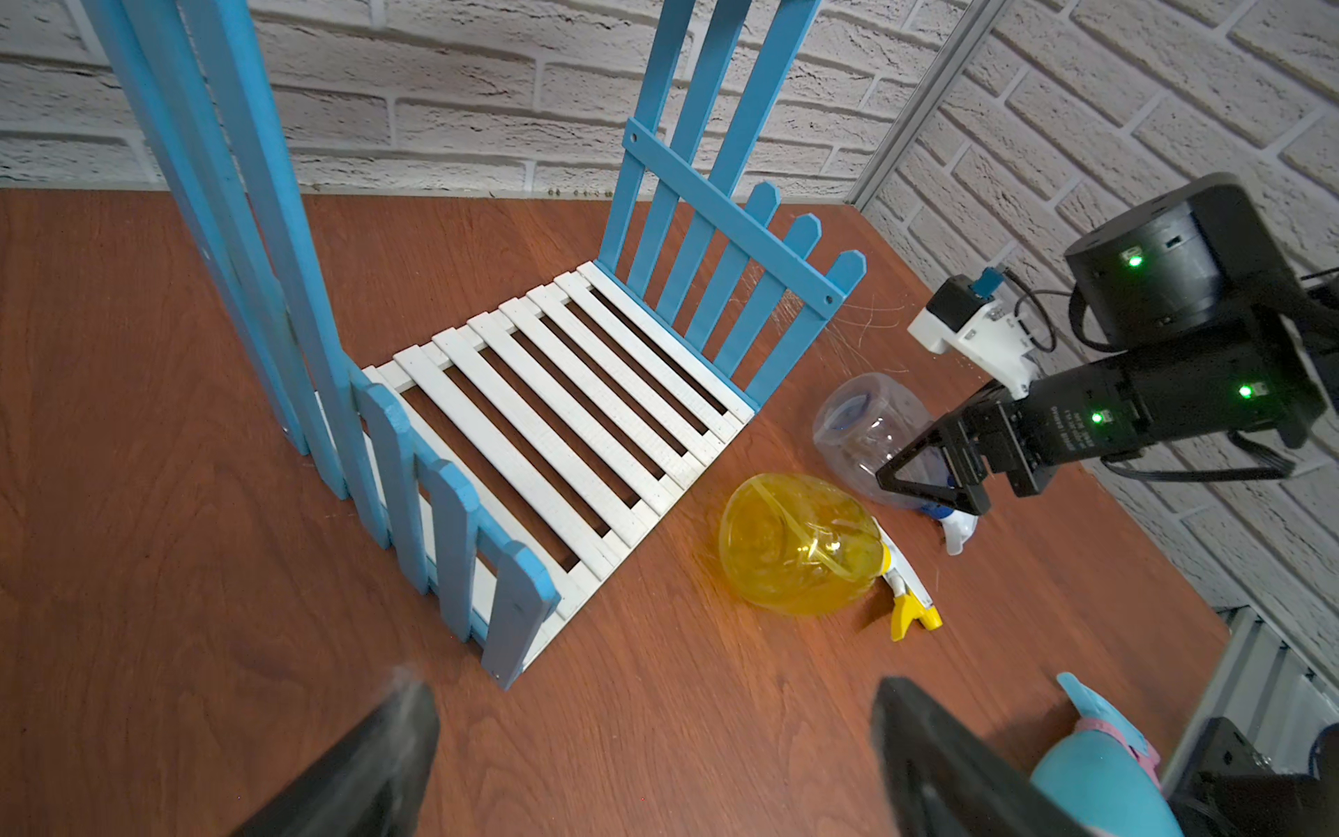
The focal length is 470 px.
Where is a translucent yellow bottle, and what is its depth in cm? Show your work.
Position in the image: (802, 547)
Opposite edges: (718, 542), (883, 547)
Size in pixels = sqrt((883 - 718)**2 + (547 - 542)**2) = 165 px
Actual size ~ 11.0 cm
Depth = focal length * actual size / size in pixels = 470 * 11.0 / 165 = 31.3 cm
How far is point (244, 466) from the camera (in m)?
0.284
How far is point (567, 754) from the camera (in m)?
0.264
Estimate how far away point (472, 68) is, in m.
0.430
